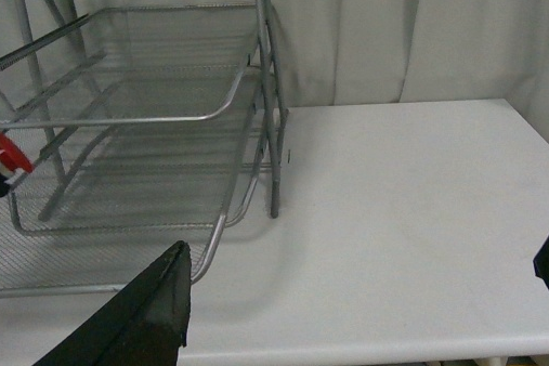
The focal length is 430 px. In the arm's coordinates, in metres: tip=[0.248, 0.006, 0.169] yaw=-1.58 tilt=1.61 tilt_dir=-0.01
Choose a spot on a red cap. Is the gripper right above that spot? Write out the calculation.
Red cap: at (11, 153)
Where the gripper would land: below the image
Error right in the image ≈ -0.260 m
Error up in the image ≈ 0.229 m
Image right, in the arm's axes = (cos(yaw), sin(yaw)) = (cos(-1.58), sin(-1.58)) = (-0.009, -1.000)
Image up, in the arm's axes = (-sin(yaw), cos(yaw)) = (1.000, -0.009)
Move = error right * image right + error up * image up = -0.260 * (-0.009, -1.000) + 0.229 * (1.000, -0.009) = (0.231, 0.258) m
Target = tip + move = (0.248, 0.006) + (0.231, 0.258) = (0.479, 0.264) m
Length of the move = sqrt(0.231^2 + 0.258^2) = 0.346 m
Lined up (within 0.02 m)? 0.346 >= 0.02, so no
